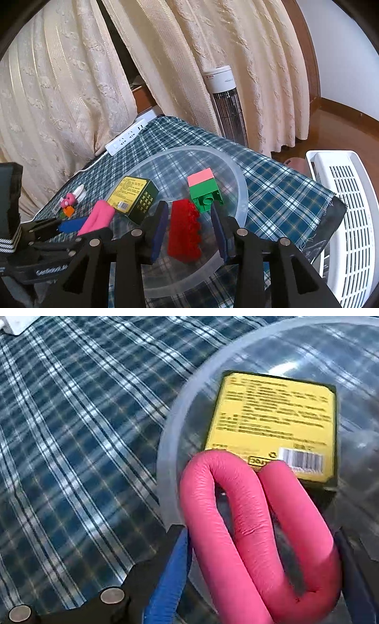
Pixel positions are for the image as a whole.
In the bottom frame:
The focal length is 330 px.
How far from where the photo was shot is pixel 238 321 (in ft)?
0.836

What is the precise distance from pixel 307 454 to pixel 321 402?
1.36 inches

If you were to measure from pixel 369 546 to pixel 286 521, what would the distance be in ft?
0.233

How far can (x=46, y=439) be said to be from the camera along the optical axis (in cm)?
22.8

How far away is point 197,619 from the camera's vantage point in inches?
5.83

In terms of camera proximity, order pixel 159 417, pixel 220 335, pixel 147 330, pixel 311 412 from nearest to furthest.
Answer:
pixel 311 412, pixel 159 417, pixel 220 335, pixel 147 330

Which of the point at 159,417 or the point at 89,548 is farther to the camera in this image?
the point at 159,417

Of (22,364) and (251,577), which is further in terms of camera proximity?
(22,364)

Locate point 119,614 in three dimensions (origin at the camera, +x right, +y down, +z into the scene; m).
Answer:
(-0.019, 0.037, 0.078)

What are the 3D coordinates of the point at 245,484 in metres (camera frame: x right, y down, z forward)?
(0.021, 0.005, 0.120)

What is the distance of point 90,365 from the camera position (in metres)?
0.263

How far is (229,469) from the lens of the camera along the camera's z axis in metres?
0.125

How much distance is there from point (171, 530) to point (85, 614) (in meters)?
0.048

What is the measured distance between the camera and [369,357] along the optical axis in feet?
0.691

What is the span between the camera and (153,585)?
8.8 cm

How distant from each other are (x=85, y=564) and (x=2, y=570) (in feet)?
0.213

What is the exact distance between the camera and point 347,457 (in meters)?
0.176
